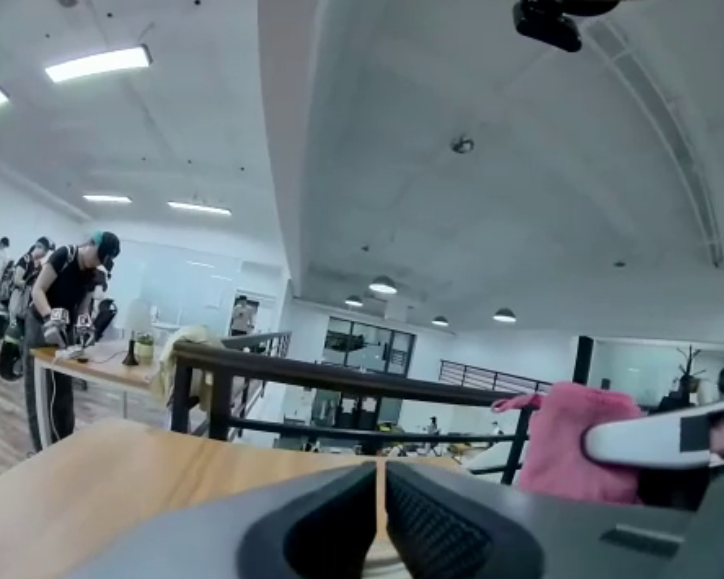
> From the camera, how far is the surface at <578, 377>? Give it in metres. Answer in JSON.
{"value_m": 4.10}
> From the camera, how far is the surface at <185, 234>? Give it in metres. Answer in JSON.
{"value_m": 4.74}
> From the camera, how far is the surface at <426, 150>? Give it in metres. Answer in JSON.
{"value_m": 2.89}
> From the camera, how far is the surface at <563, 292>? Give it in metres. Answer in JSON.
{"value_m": 4.55}
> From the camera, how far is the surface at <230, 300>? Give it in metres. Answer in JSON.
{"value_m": 4.77}
